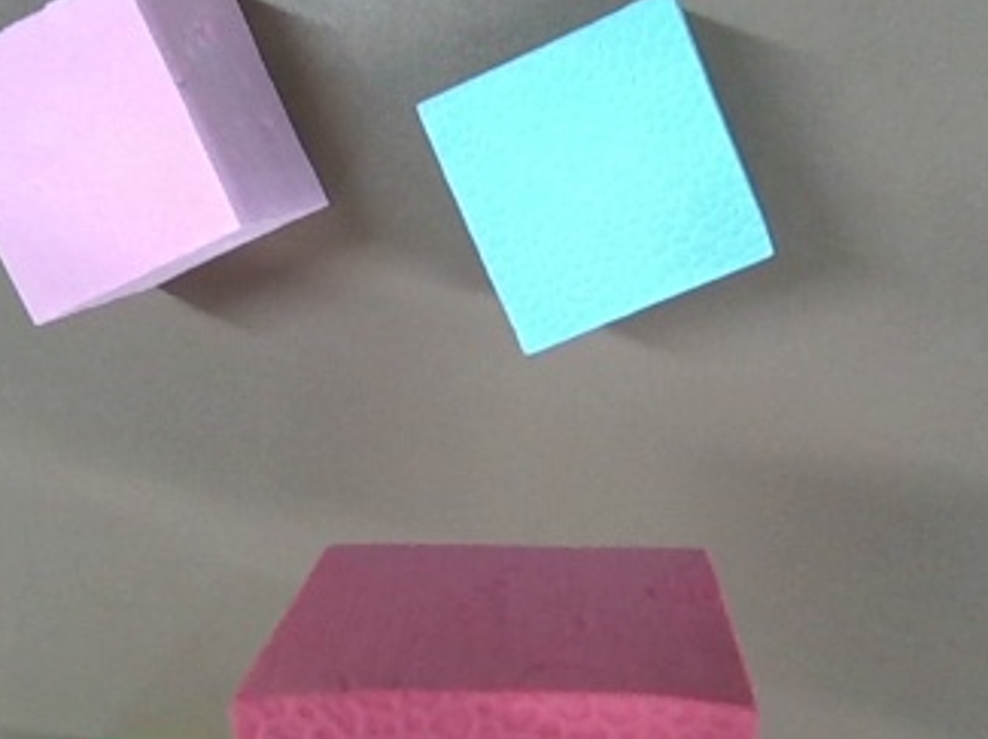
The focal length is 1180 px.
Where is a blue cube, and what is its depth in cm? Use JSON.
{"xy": [588, 159], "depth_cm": 25.2}
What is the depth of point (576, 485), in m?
0.338
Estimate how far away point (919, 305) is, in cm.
31.1
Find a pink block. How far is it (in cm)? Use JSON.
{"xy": [117, 135], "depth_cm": 26.7}
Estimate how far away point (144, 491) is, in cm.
35.8
